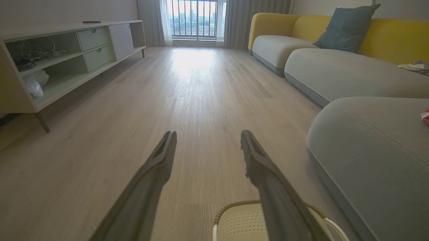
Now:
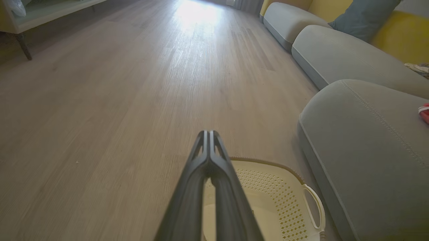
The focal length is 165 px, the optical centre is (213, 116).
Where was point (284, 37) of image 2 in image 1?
[275, 64]
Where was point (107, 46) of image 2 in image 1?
[115, 107]
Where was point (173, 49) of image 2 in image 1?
[174, 98]
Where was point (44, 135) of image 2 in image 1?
[62, 205]
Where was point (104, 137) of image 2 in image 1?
[118, 198]
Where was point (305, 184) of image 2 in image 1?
[326, 218]
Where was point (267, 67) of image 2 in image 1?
[265, 96]
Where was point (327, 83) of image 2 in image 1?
[327, 99]
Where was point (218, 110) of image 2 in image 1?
[224, 149]
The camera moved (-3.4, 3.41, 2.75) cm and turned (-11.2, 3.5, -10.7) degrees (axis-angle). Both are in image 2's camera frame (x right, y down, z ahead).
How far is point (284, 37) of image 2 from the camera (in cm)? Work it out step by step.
In image 1: (275, 64)
Lens distortion: small
Without the rotation = (275, 64) rotated by (11.2, -3.5, 10.7) degrees = (280, 40)
Disparity in x = 280 − 284 = -4 px, too small to triangulate
Estimated depth ≈ 171.9 cm
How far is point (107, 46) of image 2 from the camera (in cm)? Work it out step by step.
In image 1: (115, 107)
Lens distortion: small
Without the rotation = (115, 107) rotated by (11.2, -3.5, 10.7) degrees = (103, 52)
Disparity in y = 52 − 46 = 6 px, too small to triangulate
Estimated depth ≈ 103.6 cm
